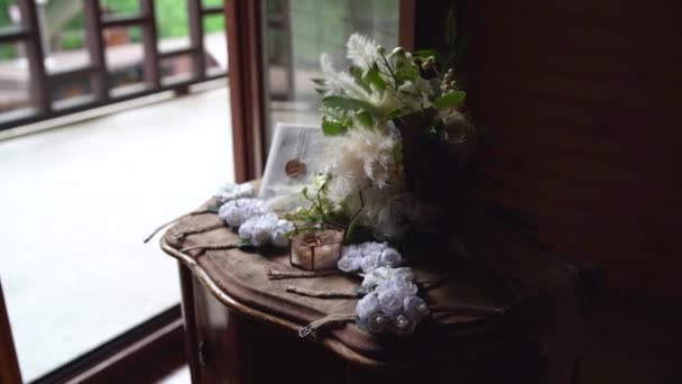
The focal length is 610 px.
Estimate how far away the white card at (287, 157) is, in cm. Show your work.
Endpoints: (289, 123), (268, 199)
Real size ≈ 18.7 cm
Size in the image = √((289 − 268)² + (199 − 123)²) = 79 px
Distance = focal length × real size ÷ size in the image = 610 × 18.7 ÷ 79 = 144.4 cm
